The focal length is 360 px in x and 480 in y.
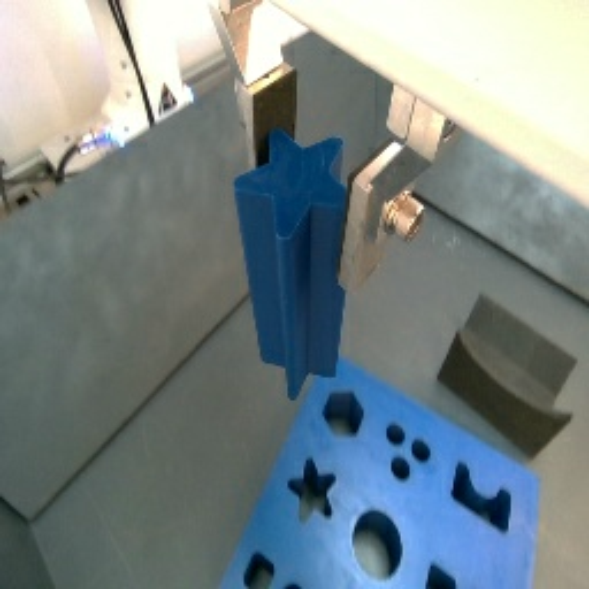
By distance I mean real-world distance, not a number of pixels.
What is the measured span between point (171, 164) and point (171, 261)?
9.3 cm

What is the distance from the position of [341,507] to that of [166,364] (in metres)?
0.248

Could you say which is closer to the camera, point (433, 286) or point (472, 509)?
point (472, 509)

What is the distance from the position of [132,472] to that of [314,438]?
0.206 meters

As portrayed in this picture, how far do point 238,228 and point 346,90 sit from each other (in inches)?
11.24

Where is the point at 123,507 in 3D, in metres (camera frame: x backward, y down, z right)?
(-0.378, 0.167, -0.174)

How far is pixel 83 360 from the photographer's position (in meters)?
0.397

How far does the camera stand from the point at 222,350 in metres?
0.476

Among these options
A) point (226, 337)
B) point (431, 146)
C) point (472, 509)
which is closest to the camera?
point (431, 146)

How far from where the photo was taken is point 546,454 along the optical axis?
15.93 inches

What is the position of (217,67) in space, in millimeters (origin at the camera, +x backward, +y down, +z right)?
(-965, -463, -189)

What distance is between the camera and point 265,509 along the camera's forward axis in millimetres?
331

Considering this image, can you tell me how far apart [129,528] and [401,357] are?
1.143 ft

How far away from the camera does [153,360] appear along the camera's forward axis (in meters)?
0.440

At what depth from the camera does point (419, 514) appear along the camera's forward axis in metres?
0.328

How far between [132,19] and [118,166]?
20.2 centimetres

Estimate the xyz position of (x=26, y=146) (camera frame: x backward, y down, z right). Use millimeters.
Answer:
(-746, -237, -546)

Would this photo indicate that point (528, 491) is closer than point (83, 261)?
Yes

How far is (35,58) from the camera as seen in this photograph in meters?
0.706

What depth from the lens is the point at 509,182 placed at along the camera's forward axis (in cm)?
55.5

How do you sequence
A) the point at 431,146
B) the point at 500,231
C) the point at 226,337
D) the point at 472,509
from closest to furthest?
the point at 431,146 → the point at 472,509 → the point at 226,337 → the point at 500,231

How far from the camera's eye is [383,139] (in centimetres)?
65.6

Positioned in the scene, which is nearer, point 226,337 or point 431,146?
point 431,146
